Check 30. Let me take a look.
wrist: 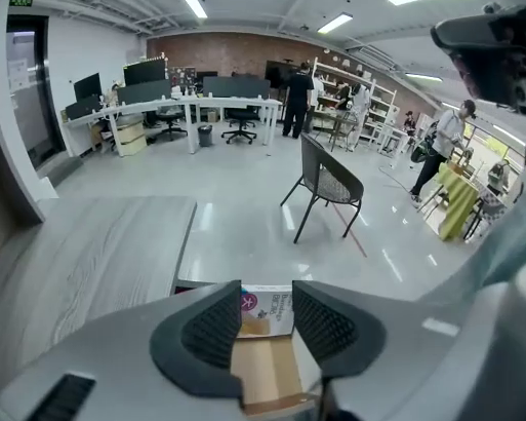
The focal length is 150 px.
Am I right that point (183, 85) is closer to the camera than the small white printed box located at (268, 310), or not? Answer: No.
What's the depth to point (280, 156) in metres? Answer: 2.28
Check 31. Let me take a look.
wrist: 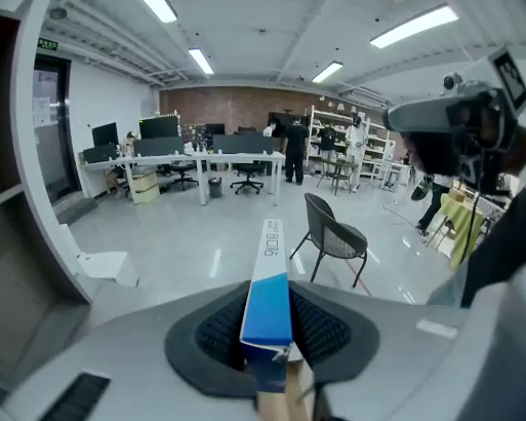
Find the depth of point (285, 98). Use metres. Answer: 4.00
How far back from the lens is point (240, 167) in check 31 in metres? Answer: 2.65
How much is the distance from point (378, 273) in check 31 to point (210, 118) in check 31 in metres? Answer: 5.29
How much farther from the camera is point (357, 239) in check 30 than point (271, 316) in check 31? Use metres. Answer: 1.11
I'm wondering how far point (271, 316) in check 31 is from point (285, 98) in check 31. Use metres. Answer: 5.25
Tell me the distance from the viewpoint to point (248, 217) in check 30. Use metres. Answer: 1.26
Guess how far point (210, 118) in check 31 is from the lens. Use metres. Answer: 4.20
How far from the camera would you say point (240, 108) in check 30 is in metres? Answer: 2.36
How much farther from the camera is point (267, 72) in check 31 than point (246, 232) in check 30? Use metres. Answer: 2.26
